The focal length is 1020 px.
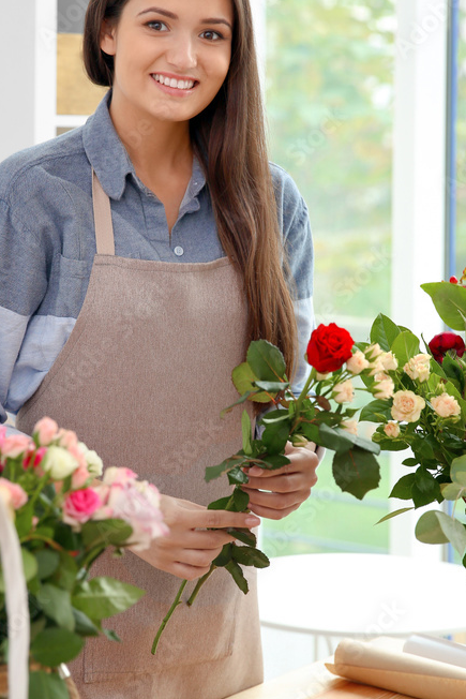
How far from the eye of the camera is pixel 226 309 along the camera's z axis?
146 centimetres

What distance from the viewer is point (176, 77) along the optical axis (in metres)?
1.38

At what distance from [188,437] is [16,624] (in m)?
0.85

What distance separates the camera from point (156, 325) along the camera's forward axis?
4.61 ft

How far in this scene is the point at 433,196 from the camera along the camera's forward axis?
3096mm

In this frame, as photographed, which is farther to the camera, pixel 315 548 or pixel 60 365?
pixel 315 548

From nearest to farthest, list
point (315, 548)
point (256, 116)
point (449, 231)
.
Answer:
point (256, 116) → point (449, 231) → point (315, 548)

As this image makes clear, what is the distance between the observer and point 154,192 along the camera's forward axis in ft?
4.89

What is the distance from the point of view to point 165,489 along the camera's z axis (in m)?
1.43

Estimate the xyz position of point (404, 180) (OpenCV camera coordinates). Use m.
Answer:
(0.51, -0.50, 3.07)

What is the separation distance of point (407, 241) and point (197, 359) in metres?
1.78

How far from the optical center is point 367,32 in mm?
3507

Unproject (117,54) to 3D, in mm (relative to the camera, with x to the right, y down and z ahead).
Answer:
(-162, -413, 1423)

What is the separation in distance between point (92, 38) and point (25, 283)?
1.30 feet

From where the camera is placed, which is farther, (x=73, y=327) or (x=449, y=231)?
(x=449, y=231)

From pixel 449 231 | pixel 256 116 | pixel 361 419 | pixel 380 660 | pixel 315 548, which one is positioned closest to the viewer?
pixel 361 419

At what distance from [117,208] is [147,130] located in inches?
5.3

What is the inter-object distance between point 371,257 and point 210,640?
2.30 m

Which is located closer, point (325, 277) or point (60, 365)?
point (60, 365)

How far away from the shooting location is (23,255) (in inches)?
52.1

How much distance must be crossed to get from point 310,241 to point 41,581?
3.57 ft

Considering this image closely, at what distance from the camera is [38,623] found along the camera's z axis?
0.70 m

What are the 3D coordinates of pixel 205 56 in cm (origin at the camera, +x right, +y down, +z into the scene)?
(-4, -40, 139)
